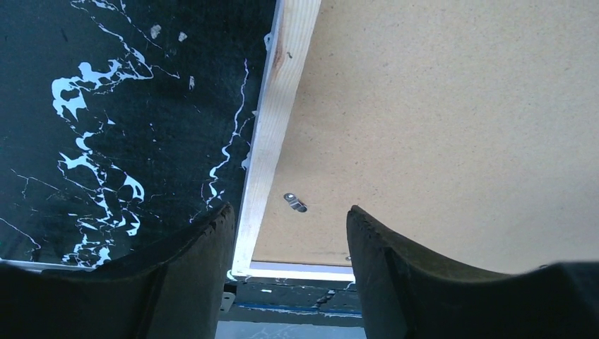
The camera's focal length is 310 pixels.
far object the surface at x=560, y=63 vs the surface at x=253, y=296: The surface at x=253, y=296.
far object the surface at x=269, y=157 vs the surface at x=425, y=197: The surface at x=425, y=197.
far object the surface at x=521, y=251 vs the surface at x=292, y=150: The surface at x=521, y=251.
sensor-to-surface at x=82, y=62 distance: 14.7 cm.
